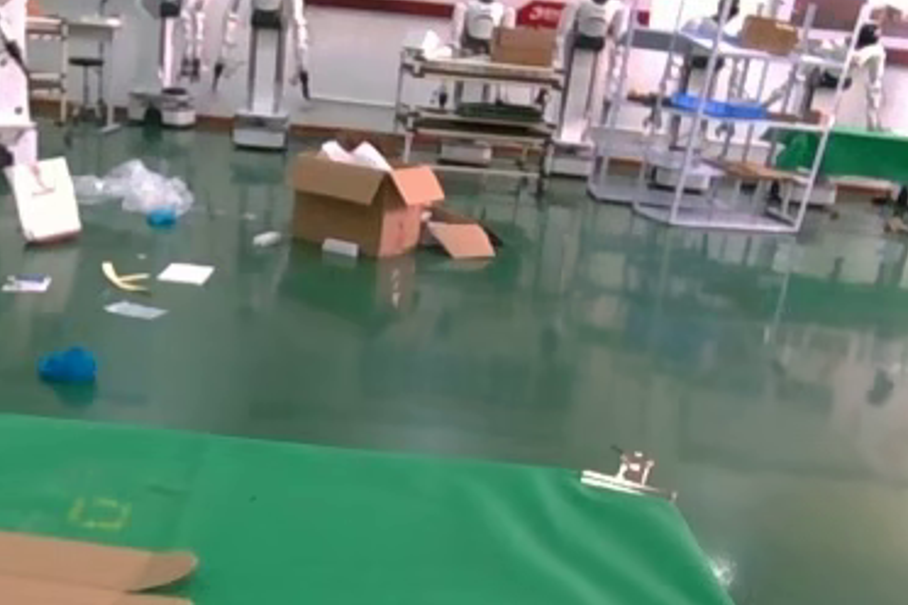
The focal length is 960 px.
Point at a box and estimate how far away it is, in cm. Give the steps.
Pixel: (345, 203)
Endpoints: (293, 199), (421, 214)
Span in pixels = √((421 - 293)² + (214 - 199)²) = 129 px
Real span ≈ 60.1 cm
Distance = focal length · real span / span in pixels = 960 · 60.1 / 129 = 447.3 cm
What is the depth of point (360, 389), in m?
2.981
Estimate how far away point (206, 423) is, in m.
2.585
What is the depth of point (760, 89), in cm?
640.2
